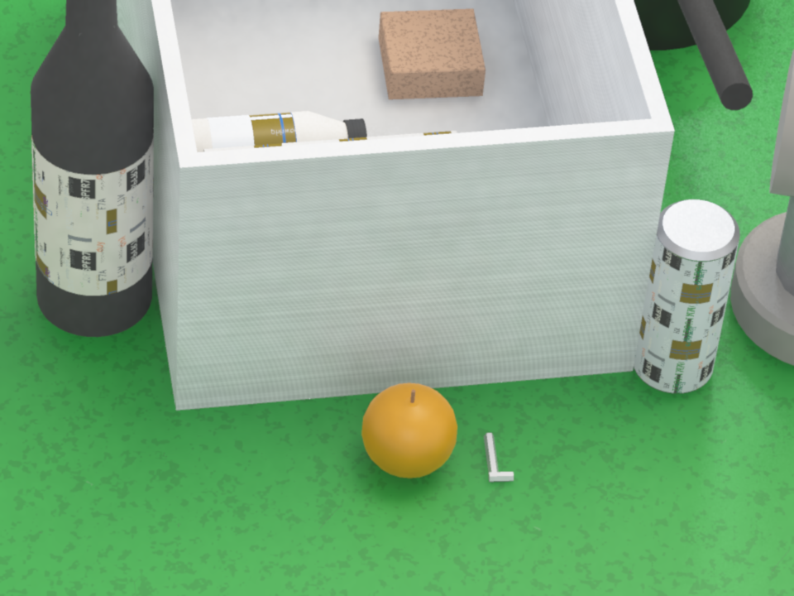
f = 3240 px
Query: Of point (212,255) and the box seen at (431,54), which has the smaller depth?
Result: point (212,255)
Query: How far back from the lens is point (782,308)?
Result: about 2.12 metres
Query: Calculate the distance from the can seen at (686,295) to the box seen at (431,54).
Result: about 0.33 metres
